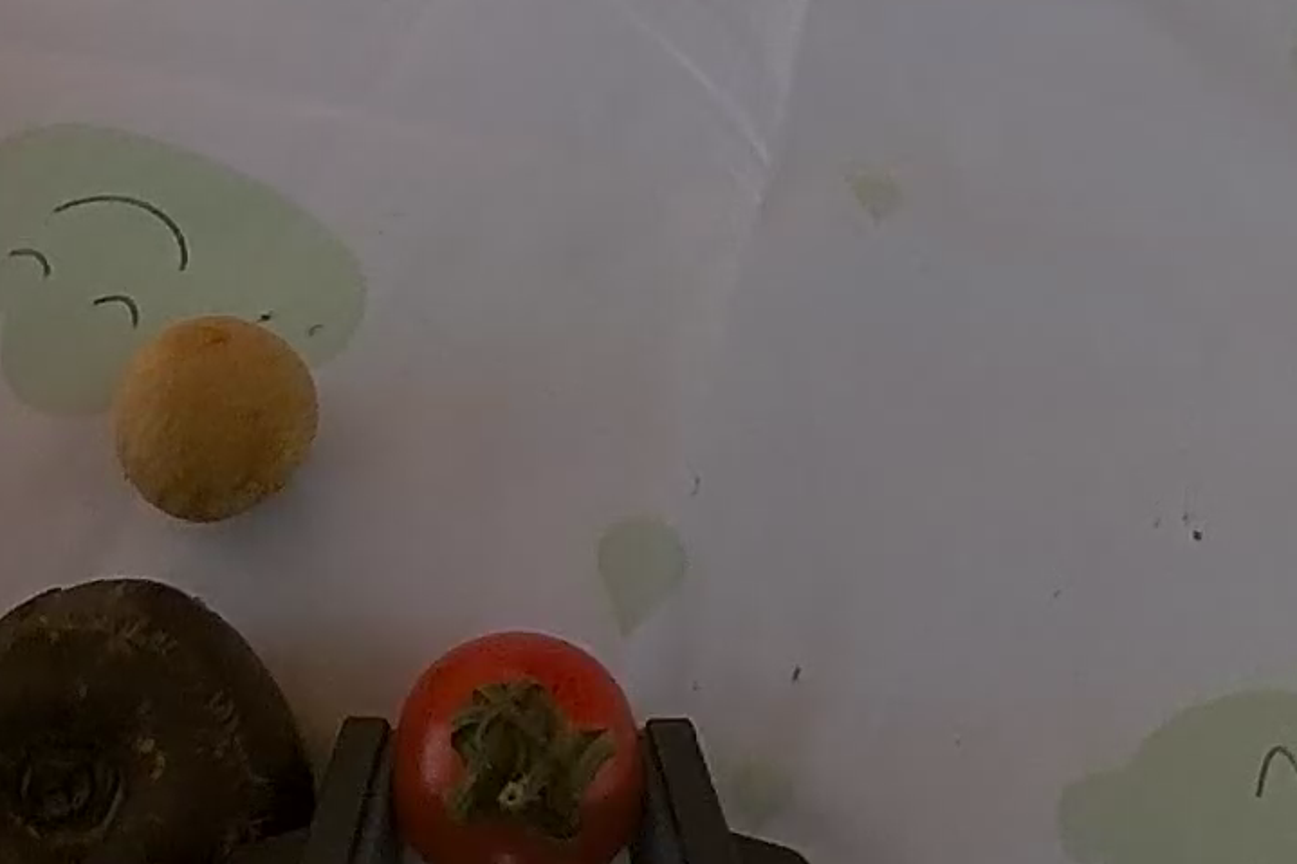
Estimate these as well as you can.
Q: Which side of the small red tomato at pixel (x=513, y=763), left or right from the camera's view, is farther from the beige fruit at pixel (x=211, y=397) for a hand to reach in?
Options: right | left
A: right
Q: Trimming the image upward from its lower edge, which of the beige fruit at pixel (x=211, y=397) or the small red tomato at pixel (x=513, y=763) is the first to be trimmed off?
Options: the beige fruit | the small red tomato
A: the small red tomato
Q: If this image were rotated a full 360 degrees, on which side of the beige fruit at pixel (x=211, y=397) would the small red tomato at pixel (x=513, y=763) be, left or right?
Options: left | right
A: right
